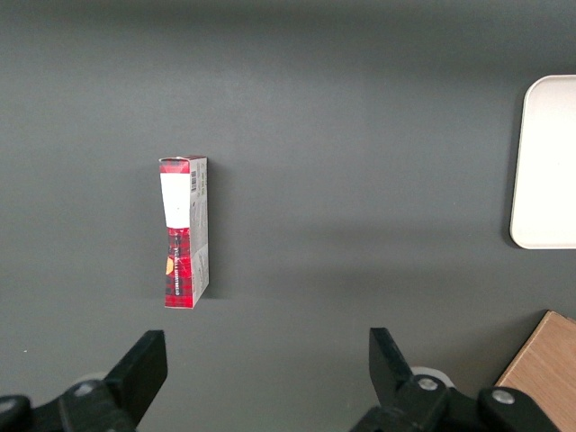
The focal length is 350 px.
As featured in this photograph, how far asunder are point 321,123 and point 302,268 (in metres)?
0.22

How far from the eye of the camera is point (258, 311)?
1.865ft

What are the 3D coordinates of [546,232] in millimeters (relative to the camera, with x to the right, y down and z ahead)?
(405, 19, 548)

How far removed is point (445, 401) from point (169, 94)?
51.9 centimetres

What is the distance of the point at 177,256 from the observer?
45.1cm

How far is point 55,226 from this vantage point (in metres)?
0.54

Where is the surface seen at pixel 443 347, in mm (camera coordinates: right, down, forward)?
(257, 214, 585)

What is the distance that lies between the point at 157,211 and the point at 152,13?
0.28m

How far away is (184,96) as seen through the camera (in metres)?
0.51

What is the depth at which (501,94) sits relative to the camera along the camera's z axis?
50.9cm

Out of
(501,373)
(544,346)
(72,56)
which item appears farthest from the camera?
(501,373)

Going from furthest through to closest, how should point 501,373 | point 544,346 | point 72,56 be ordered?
point 501,373 > point 544,346 > point 72,56

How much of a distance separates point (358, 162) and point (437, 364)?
0.39 m

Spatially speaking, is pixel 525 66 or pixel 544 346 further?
pixel 544 346

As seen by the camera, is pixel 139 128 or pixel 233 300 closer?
pixel 139 128

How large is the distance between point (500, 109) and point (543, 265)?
0.854ft

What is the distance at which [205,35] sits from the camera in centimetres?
49.0

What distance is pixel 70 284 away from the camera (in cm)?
55.4

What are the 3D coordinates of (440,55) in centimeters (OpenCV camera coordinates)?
(21.5, -23.7, 49.8)

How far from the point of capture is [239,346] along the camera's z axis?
580 millimetres

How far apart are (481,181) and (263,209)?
13.28 inches

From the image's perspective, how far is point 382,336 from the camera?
0.422 ft

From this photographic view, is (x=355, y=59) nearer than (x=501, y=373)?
Yes
